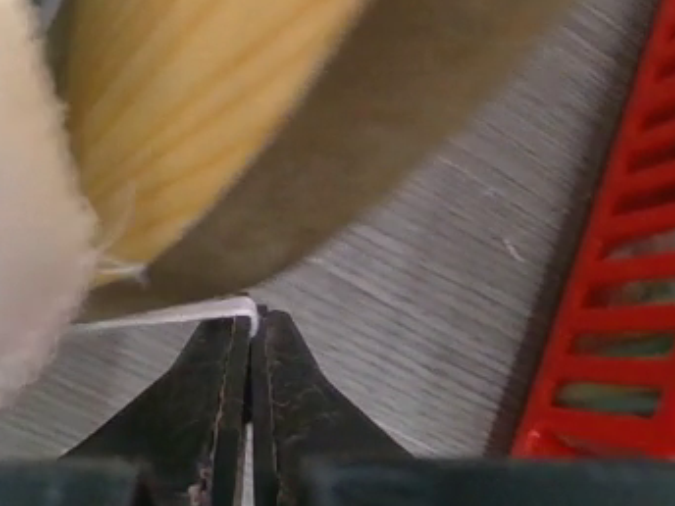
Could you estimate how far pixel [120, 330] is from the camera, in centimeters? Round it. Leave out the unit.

20

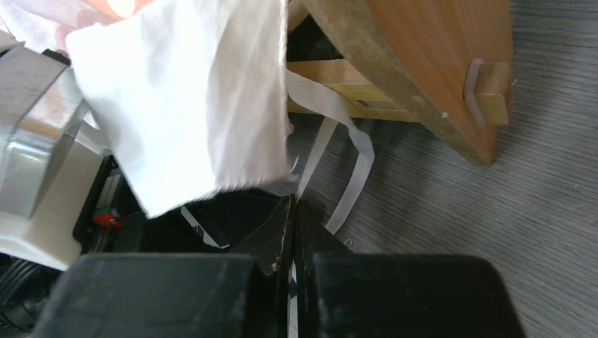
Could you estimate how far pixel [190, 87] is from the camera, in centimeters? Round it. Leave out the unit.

9

